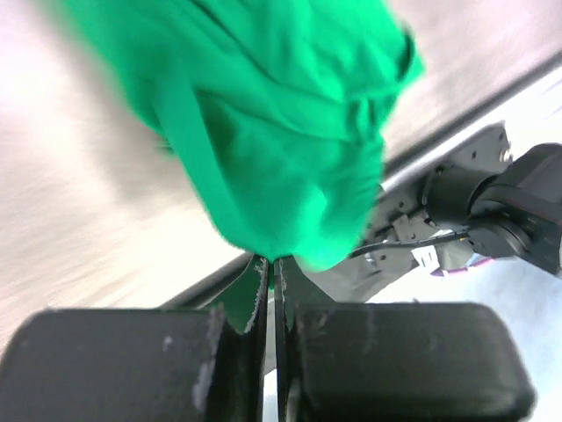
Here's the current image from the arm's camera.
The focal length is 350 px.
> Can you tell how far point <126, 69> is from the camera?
243 mm
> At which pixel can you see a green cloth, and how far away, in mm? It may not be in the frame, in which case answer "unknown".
<281, 132>, 282 mm
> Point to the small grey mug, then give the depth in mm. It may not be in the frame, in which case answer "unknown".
unknown
